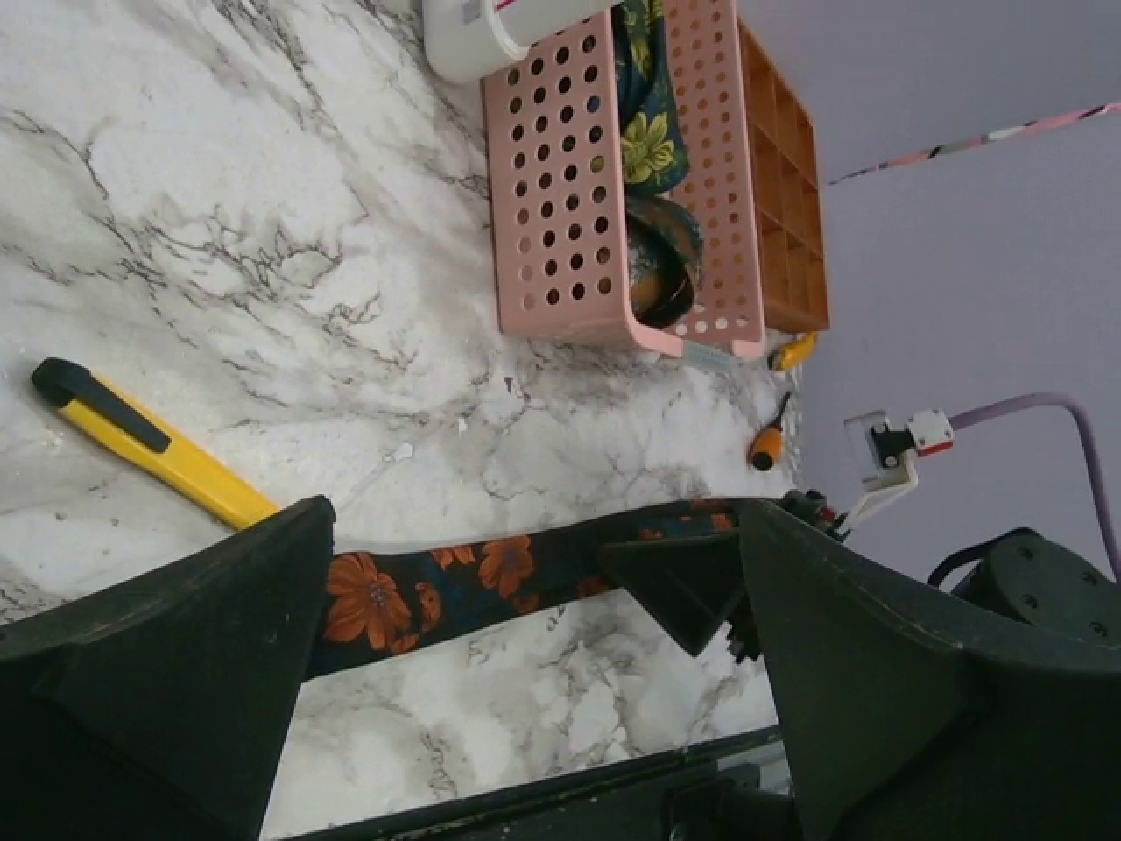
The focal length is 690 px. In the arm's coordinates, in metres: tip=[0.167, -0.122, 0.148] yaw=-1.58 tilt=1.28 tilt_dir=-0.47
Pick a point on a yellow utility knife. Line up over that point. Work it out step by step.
Yellow utility knife: pixel (83, 398)
Going straight down, the gripper lands at: (192, 521)
Offset right in the image ≈ -0.040 m
Offset up in the image ≈ 0.034 m
Image right, in the arm's axes = (cos(yaw), sin(yaw)) = (cos(-1.58), sin(-1.58)) = (-0.009, -1.000)
Image up, in the arm's axes = (-sin(yaw), cos(yaw)) = (1.000, -0.009)
Move = offset right · image right + offset up · image up = -0.040 · (-0.009, -1.000) + 0.034 · (1.000, -0.009) = (0.034, 0.040) m
New position = tip + move = (0.167, -0.122) + (0.034, 0.040) = (0.201, -0.082) m
Distance to move = √(0.034² + 0.040²) = 0.052 m
Lined up already (within 0.02 m)? 0.052 ≥ 0.02, so no
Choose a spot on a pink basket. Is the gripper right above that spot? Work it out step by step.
Pink basket: pixel (550, 106)
Going straight down, the gripper lands at: (192, 521)
Offset right in the image ≈ 0.137 m
Offset up in the image ≈ 0.210 m
Image right, in the arm's axes = (cos(yaw), sin(yaw)) = (cos(-1.58), sin(-1.58)) = (-0.009, -1.000)
Image up, in the arm's axes = (-sin(yaw), cos(yaw)) = (1.000, -0.009)
Move = offset right · image right + offset up · image up = 0.137 · (-0.009, -1.000) + 0.210 · (1.000, -0.009) = (0.209, -0.139) m
New position = tip + move = (0.167, -0.122) + (0.209, -0.139) = (0.376, -0.261) m
Distance to move = √(0.209² + (-0.139)²) = 0.251 m
Lined up (within 0.02 m)? 0.251 ≥ 0.02, so no
